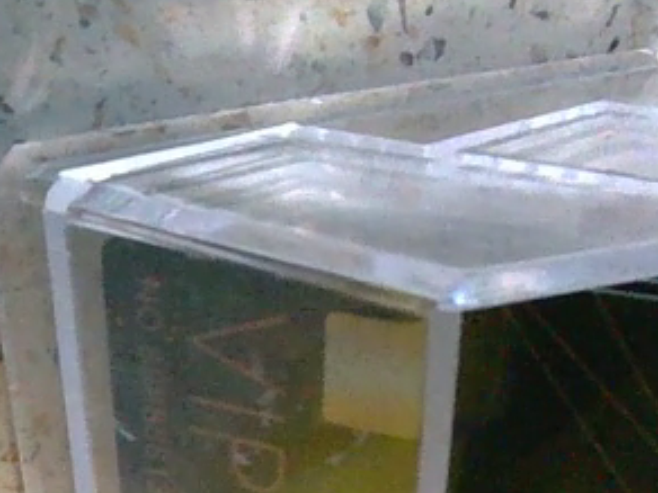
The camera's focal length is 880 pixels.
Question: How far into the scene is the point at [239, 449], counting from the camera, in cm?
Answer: 8.5

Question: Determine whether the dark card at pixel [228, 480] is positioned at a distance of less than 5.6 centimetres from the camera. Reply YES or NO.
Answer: NO

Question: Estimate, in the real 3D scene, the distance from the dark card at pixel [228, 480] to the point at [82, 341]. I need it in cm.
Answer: 2.1

